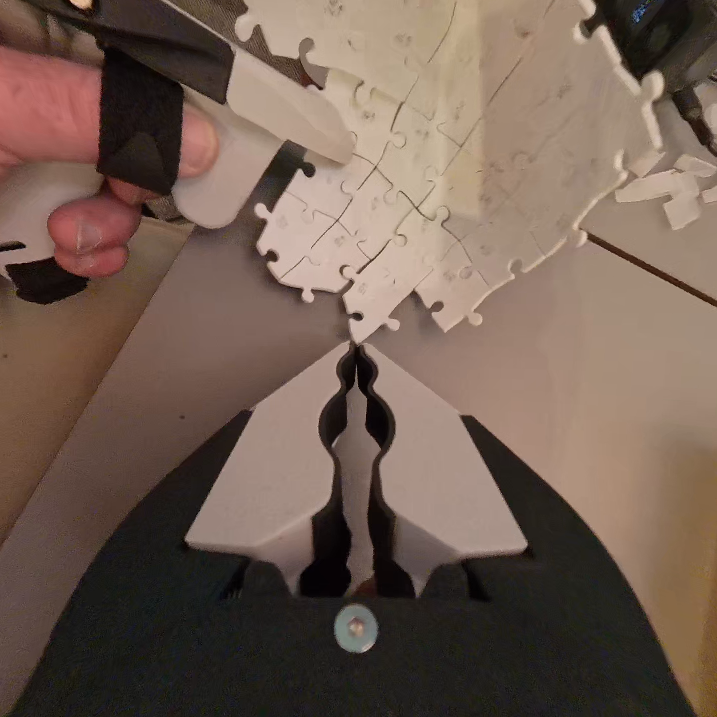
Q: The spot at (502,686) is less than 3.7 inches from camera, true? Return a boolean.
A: True
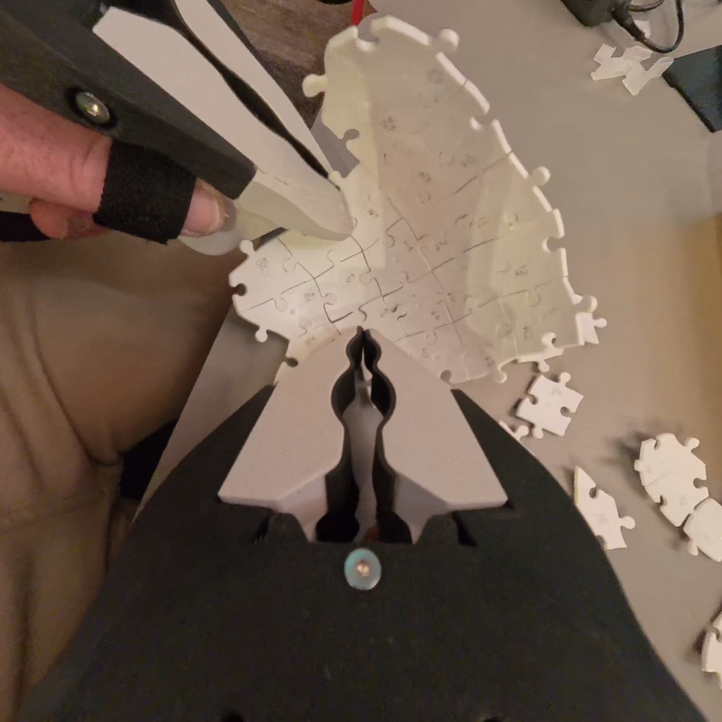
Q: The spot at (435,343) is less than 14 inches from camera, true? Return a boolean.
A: True
